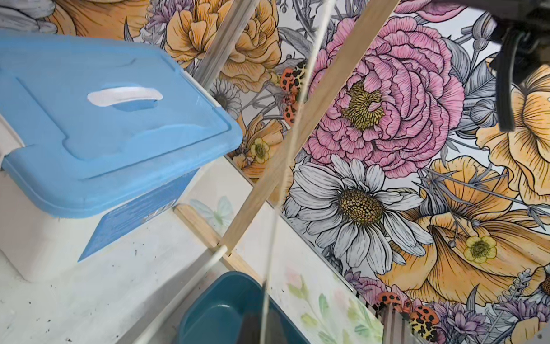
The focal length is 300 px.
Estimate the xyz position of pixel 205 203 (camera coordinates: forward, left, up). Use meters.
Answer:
(0.620, 0.144, -0.059)

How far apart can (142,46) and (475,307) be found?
33.64 inches

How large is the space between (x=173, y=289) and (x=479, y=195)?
2.050ft

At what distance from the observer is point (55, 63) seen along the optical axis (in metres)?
0.34

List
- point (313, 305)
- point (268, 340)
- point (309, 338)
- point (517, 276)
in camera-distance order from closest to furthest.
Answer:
point (268, 340)
point (309, 338)
point (313, 305)
point (517, 276)

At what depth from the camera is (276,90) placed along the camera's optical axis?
2.554 ft

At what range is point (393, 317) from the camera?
76.7 centimetres

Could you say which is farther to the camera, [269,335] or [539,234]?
[539,234]

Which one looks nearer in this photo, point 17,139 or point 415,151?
point 17,139

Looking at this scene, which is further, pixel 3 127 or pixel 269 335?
pixel 3 127

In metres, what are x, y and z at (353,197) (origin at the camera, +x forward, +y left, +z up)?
(0.767, -0.193, -0.058)

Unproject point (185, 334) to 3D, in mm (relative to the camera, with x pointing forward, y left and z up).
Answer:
(416, 122, -205)

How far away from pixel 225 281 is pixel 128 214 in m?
0.16

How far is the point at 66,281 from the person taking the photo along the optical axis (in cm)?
37.4

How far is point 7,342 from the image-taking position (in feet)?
1.00

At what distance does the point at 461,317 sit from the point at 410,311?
0.347ft

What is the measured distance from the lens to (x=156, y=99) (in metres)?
0.42

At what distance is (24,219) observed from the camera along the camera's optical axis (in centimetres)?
28.7

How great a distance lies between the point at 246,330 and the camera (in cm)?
8.6

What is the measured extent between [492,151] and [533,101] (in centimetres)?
10.5

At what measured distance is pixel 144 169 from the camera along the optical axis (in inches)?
12.54

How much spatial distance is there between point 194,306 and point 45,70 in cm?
31.2

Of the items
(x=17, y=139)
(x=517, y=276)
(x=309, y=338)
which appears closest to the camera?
(x=17, y=139)
